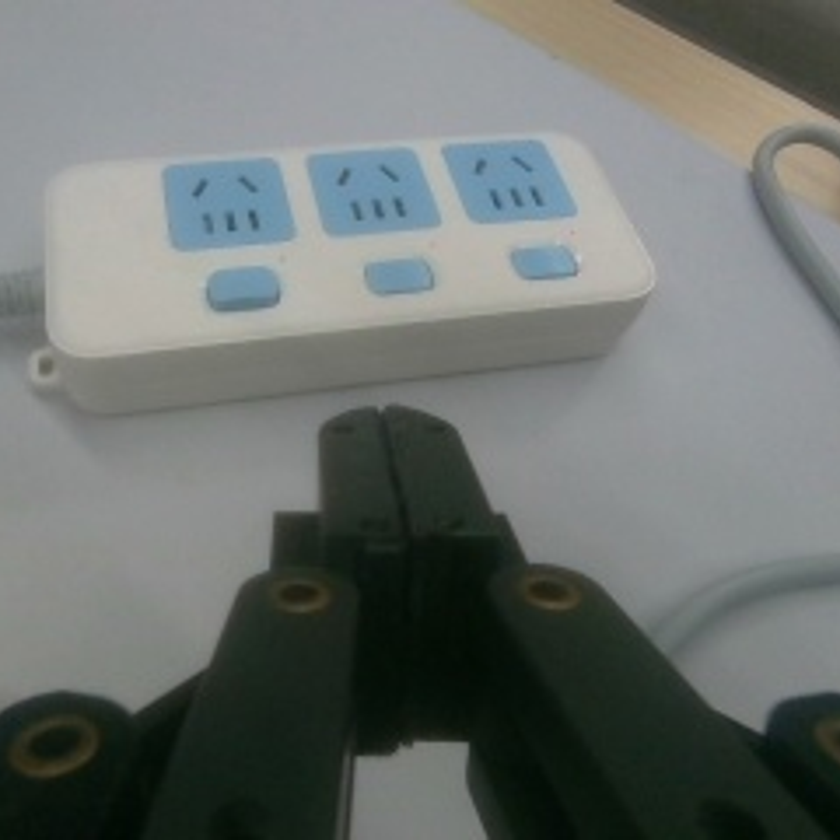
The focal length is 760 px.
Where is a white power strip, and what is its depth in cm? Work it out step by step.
Pixel: (295, 271)
Opposite edges: (48, 292), (641, 249)
Size in the image = √((641 - 48)² + (292 - 249)²) = 595 px
True size ≈ 16.3 cm
Depth = focal length × true size / size in the image = 760 × 16.3 / 595 = 20.8 cm
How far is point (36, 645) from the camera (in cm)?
17.7
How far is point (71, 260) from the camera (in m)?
0.199
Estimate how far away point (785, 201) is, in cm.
26.7
